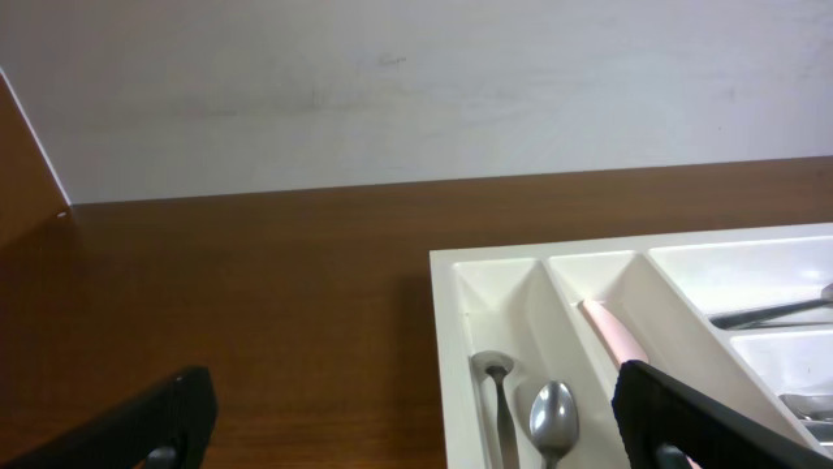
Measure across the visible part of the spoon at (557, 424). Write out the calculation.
Physical span ≈ 2.8 cm
Opposite edges: (530, 424), (577, 424)
Apparent span = 577 - 530 = 47 px
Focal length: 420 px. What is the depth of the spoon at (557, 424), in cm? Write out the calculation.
Distance from the camera = focal length * physical span / apparent span = 420 * 2.8 / 47 = 25.0 cm
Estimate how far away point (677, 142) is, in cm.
59.0
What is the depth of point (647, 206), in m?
0.51
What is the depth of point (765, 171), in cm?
56.8
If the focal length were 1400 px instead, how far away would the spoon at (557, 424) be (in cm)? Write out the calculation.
Distance from the camera = focal length * physical span / apparent span = 1400 * 2.8 / 47 = 83.4 cm
